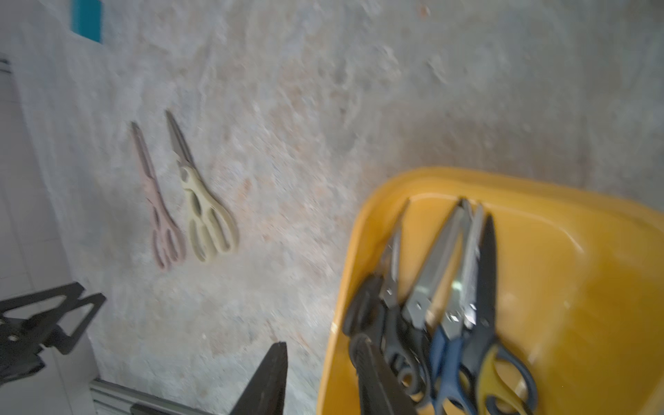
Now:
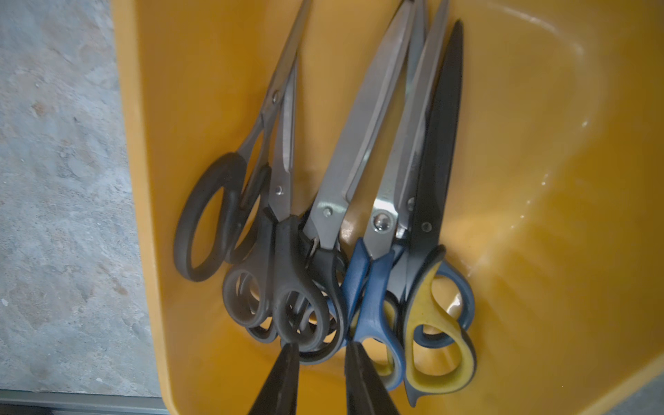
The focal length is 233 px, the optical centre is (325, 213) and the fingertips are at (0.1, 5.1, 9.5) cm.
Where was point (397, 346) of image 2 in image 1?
[472, 408]
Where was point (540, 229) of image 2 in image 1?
[574, 333]
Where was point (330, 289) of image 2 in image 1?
[420, 356]
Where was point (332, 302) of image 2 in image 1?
[422, 366]
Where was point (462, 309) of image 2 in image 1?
[528, 392]
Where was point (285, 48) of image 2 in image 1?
[396, 223]
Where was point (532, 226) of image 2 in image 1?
[569, 331]
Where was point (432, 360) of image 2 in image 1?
out of view
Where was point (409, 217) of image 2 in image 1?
[473, 314]
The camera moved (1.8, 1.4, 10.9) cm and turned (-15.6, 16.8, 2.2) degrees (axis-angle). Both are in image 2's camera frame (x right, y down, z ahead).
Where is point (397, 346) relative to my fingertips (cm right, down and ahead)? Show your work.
Match in image 1: (472, 408)
Lens distortion: small, but non-square pixels can throw off triangulation
Estimated depth ≈ 12.2 cm
Right of the camera ≈ 3.8 cm
Down from the camera ≈ 6.5 cm
From the fingertips = (right, down, depth) − fingertips = (3.8, 6.5, 12.2) − (0.1, 5.1, 9.5) = (3.7, 1.4, 2.7) cm
Between the fingers? no
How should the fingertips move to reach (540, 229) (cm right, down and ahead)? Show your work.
Match in image 1: (574, 333)
Lens distortion: small
With the camera's turn undone = (574, 333) rotated by (15.6, -16.8, -2.2) degrees = (450, 239)
Parallax in x = 450 − 540 = -90 px
Pixels from centre = 450 − 325 = 125 px
Depth = (focal length × move right − pixels from centre × move ahead) ÷ parallax = (233 × 1.8 − 125 × 10.9) ÷ (-90) = (419.4 − 1362.5) ÷ (-90) = -943.1 ÷ (-90) = 10.5 cm
Right of the camera ≈ 9.8 cm
Down from the camera ≈ 0.6 cm
From the fingertips = (right, down, depth) − fingertips = (9.8, 0.6, 10.5) − (0.1, 5.1, 9.5) = (9.7, -4.5, 1.0) cm
Between the fingers? no
